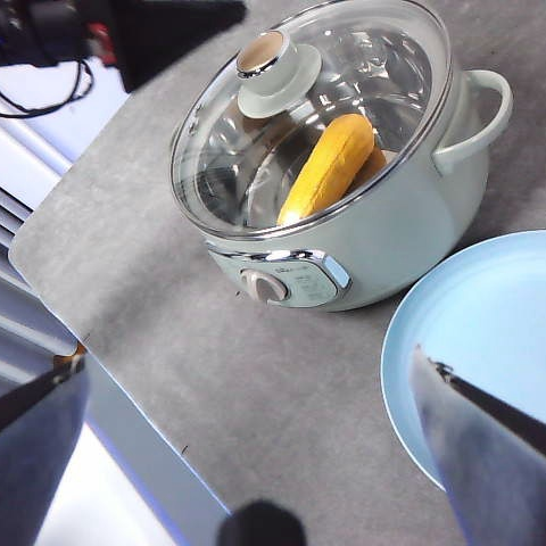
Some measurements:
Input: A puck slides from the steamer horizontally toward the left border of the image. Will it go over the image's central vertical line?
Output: yes
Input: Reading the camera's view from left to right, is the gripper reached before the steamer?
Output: yes
